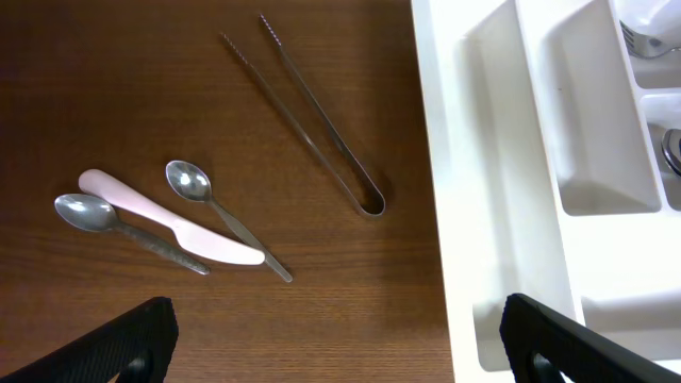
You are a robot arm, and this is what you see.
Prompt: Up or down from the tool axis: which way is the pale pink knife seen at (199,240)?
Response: In the tool frame, the vertical direction toward the pale pink knife seen at (199,240) is down.

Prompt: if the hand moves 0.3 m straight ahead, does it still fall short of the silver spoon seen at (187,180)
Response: nope

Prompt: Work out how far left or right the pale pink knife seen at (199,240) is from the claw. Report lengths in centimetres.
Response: Roughly 11.8 cm left.

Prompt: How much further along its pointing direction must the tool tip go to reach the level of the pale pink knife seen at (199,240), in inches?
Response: The pale pink knife seen at (199,240) is 6.6 in ahead.

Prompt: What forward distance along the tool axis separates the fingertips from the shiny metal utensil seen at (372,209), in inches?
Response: Around 7.6 in forward.

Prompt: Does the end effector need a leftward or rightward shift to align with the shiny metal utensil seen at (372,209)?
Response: Right.

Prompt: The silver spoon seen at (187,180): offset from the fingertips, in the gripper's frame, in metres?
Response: Measured from the fingertips in the tool frame, the silver spoon seen at (187,180) lies 0.125 m left, 0.043 m down and 0.187 m forward.

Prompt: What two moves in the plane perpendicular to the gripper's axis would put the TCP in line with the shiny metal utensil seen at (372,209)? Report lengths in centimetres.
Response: Aligning the claw with the shiny metal utensil seen at (372,209) in the gripper frame takes 2.8 cm right and 7.2 cm down.

